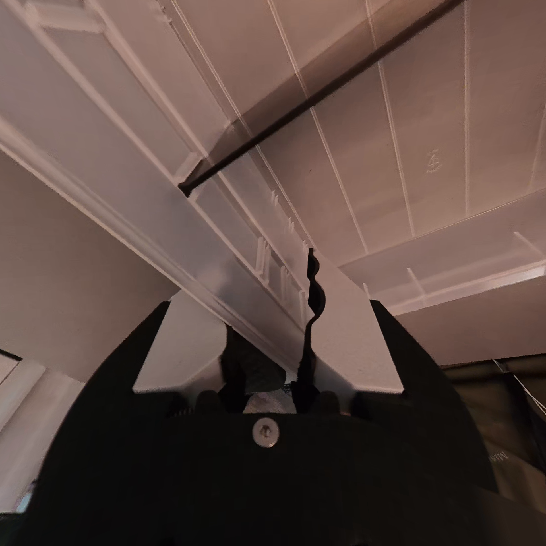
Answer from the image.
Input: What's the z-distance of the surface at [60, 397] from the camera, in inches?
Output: About 74.2 in.
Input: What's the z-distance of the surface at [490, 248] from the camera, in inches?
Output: About 6.0 in.
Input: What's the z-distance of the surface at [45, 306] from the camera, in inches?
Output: About 9.7 in.
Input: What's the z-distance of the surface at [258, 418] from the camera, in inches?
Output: About 2.1 in.
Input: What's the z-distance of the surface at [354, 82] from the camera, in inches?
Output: About 4.5 in.
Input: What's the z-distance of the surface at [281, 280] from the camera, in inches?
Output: About 5.2 in.
